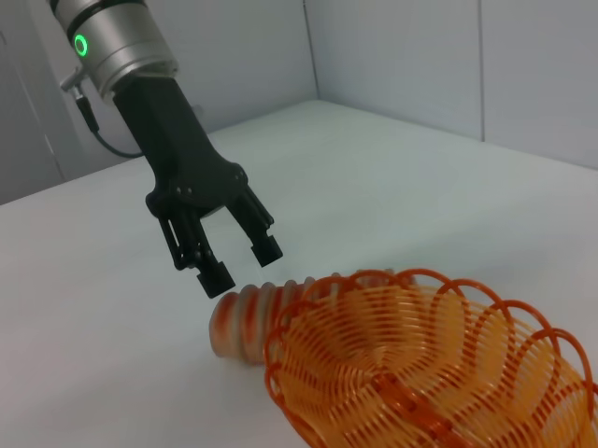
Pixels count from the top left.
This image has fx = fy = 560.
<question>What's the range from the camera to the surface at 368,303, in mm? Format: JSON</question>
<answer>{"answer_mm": 361}</answer>
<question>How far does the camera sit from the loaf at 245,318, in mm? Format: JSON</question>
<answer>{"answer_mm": 365}</answer>
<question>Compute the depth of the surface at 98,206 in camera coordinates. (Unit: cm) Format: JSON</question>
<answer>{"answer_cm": 71.7}</answer>
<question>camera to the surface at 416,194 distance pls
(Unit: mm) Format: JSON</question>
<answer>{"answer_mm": 561}</answer>
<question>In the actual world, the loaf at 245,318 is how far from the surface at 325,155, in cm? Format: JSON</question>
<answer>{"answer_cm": 38.9}</answer>
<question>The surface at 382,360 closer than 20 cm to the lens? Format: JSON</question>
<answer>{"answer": false}</answer>
